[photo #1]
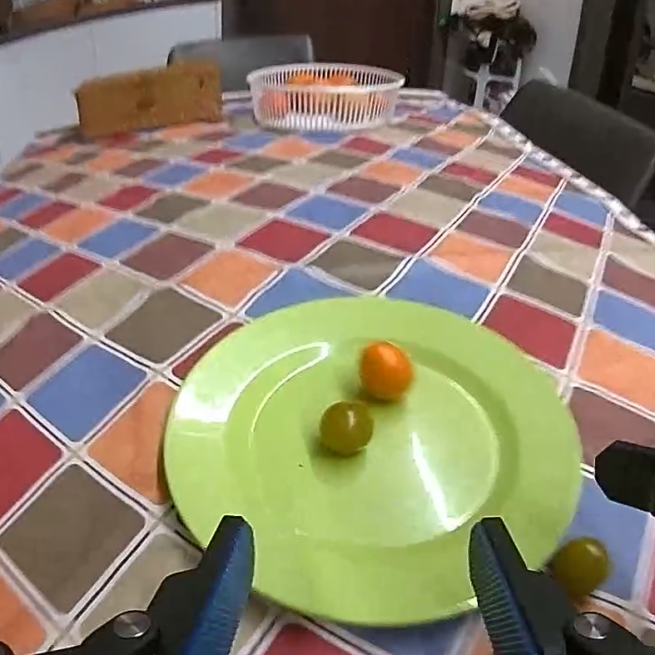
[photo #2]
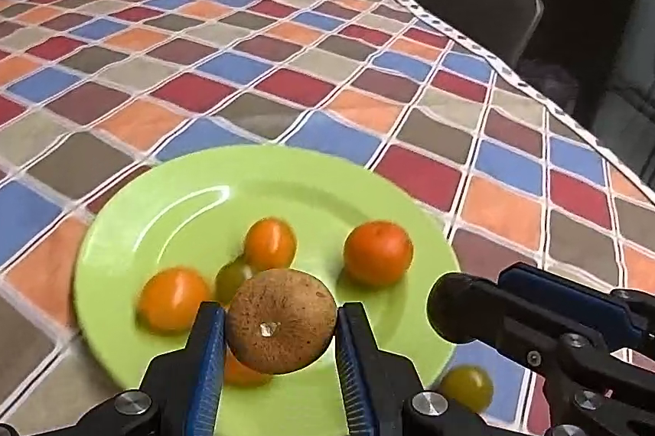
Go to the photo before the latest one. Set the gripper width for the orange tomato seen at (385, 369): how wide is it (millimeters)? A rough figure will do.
31 mm.

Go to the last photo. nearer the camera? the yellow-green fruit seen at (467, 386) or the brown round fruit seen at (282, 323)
The brown round fruit.

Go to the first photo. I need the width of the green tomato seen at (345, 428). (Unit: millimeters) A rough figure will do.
28 mm.

